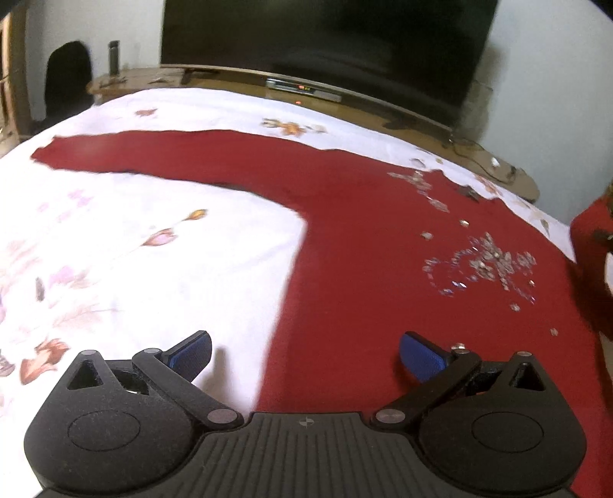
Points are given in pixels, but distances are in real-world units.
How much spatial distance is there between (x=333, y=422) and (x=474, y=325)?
0.623ft

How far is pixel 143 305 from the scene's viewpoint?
0.161m

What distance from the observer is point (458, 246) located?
27.6 centimetres

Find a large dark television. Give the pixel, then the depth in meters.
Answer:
(326, 50), 0.742 meters

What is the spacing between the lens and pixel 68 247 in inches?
6.78

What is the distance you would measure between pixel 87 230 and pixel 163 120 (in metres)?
0.249

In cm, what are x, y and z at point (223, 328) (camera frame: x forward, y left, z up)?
(16.5, 5.1, -3.9)

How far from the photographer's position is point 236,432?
2.15 inches

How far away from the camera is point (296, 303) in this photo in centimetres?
18.0

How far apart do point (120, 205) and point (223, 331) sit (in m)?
0.163

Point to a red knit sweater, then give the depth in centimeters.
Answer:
[367, 252], 23.2 centimeters

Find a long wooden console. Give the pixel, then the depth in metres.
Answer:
[382, 115], 0.862 metres

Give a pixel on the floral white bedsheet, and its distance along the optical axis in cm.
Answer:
[146,269], 18.1 cm

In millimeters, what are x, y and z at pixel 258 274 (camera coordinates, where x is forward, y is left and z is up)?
(200, 35, -6)

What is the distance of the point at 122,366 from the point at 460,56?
1.030 m

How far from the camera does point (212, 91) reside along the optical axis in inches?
19.09

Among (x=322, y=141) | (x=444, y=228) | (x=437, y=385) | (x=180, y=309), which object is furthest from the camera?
(x=322, y=141)

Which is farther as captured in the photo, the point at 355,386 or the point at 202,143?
the point at 202,143

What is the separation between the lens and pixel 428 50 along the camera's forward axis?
25.34 inches

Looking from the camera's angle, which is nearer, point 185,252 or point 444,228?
point 185,252

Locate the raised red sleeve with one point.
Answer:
(592, 245)

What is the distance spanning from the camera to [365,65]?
2.446ft
